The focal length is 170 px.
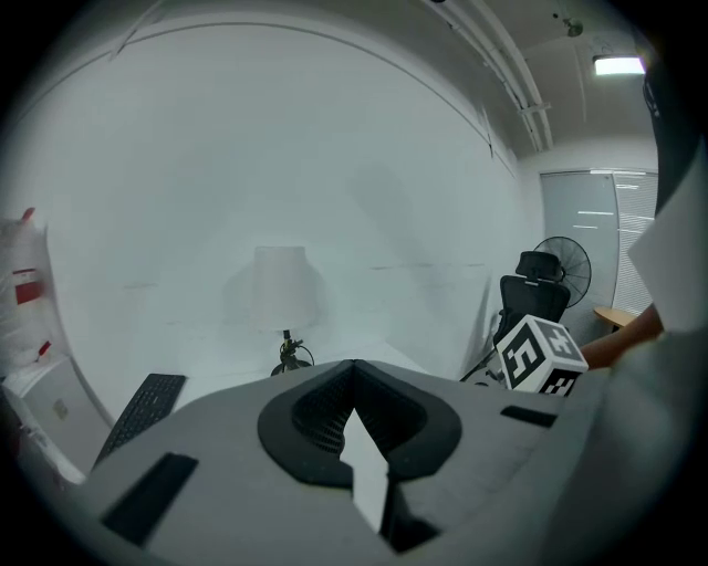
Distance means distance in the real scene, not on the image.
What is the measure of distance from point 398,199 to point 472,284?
2.525 ft

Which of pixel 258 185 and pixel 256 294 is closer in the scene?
pixel 256 294

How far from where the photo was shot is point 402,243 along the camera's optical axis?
62.8cm

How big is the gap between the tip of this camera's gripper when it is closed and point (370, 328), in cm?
53.1

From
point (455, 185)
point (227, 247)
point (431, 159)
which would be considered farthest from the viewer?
point (455, 185)

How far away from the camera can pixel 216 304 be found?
0.38m

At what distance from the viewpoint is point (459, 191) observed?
767mm

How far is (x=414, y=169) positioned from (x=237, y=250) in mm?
721

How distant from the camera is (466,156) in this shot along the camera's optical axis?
78.2 cm

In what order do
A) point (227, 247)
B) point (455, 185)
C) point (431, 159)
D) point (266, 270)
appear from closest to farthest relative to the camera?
point (266, 270), point (227, 247), point (431, 159), point (455, 185)

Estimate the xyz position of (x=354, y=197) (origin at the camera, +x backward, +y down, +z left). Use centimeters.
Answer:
(-51.5, -27.4, -0.5)

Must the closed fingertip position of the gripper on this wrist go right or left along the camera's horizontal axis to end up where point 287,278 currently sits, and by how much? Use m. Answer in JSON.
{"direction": "left", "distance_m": 0.145}

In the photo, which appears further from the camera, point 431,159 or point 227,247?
point 431,159

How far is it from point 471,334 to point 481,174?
116.7cm

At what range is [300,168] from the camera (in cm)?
42.5

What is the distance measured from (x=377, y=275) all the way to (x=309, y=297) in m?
0.30

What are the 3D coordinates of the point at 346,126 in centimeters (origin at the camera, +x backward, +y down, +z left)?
(-45.7, -53.4, 2.2)

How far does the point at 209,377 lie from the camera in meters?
0.38

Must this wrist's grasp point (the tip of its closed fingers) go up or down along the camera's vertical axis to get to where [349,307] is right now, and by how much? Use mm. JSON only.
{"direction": "down", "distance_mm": 41}

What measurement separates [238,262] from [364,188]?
45.4cm

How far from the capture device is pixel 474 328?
106.1 cm

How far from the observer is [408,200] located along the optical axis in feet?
2.02

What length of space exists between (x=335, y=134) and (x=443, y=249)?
669 millimetres

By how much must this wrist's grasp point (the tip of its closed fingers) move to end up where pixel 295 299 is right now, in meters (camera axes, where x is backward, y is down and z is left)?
(-0.233, -0.014, 0.130)

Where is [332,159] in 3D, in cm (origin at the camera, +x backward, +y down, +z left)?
(-46.1, -38.4, 6.6)

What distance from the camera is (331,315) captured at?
0.54 meters

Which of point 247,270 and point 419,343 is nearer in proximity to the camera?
point 247,270
